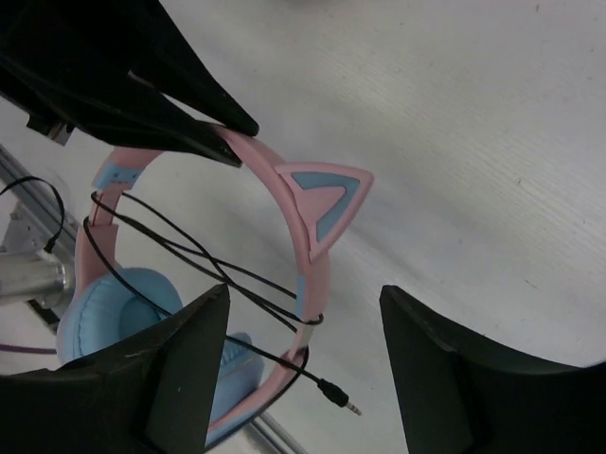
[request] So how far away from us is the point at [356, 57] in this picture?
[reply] 32.7 centimetres
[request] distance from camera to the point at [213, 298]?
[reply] 12.4 centimetres
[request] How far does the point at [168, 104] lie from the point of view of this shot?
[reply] 16.6 centimetres
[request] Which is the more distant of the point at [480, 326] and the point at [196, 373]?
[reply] the point at [480, 326]
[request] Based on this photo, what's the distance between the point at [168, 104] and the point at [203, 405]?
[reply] 12.6 centimetres
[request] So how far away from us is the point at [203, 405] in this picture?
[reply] 11.0 centimetres
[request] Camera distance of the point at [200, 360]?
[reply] 10.6 centimetres
